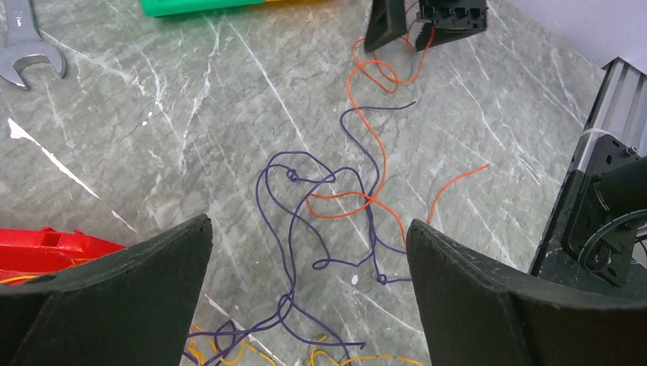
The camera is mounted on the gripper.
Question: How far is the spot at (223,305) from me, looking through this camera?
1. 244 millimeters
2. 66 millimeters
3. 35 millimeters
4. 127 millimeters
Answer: 1. 244 millimeters

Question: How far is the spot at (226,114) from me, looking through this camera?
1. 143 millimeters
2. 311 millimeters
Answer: 2. 311 millimeters

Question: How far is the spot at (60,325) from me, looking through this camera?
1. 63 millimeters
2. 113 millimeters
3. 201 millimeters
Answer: 1. 63 millimeters

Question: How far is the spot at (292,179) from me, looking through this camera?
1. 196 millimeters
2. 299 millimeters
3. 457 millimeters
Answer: 2. 299 millimeters

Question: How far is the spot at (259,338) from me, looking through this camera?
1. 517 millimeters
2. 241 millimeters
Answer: 2. 241 millimeters

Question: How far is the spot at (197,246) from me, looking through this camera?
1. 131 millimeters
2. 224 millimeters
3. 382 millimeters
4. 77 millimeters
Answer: 1. 131 millimeters

